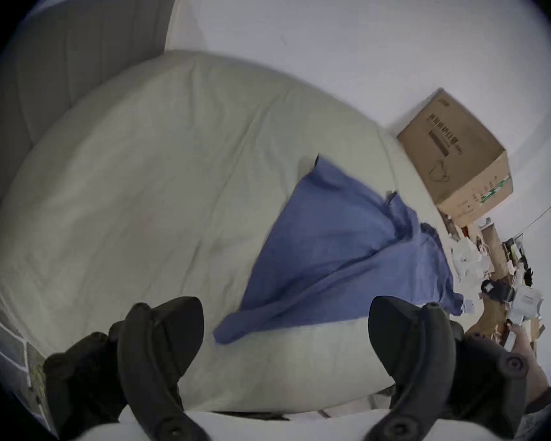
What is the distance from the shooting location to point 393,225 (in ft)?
1.350

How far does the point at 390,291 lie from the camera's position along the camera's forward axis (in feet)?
0.995

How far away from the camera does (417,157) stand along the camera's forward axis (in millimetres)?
829

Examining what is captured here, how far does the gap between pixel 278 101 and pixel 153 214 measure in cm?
50.3

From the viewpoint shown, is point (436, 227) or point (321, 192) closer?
point (321, 192)

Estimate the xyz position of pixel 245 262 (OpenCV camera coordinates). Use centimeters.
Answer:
(-4.1, 5.7, 24.3)

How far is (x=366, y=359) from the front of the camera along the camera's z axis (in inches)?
8.78

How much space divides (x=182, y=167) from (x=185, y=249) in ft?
0.465

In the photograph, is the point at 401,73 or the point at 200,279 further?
the point at 401,73

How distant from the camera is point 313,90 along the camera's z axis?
2.407 ft

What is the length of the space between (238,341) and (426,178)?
109.3 centimetres

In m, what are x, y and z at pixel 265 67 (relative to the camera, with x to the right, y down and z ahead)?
(-0.061, -0.755, 0.704)

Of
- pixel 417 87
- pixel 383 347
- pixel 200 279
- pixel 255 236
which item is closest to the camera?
pixel 383 347

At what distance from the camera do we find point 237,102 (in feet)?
1.410

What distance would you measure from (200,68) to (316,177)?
61.1cm

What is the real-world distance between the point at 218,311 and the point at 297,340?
11.1 centimetres

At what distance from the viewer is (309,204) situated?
33.3cm

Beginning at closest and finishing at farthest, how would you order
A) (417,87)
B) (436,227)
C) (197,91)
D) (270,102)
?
1. (197,91)
2. (270,102)
3. (436,227)
4. (417,87)

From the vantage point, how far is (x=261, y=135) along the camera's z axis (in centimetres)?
38.7

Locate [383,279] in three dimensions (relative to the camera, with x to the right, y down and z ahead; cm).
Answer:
(21.3, 11.9, 31.3)

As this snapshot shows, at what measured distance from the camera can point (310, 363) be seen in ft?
0.659

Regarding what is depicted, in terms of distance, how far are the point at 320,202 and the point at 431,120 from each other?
1.075 metres

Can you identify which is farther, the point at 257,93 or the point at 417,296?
the point at 257,93
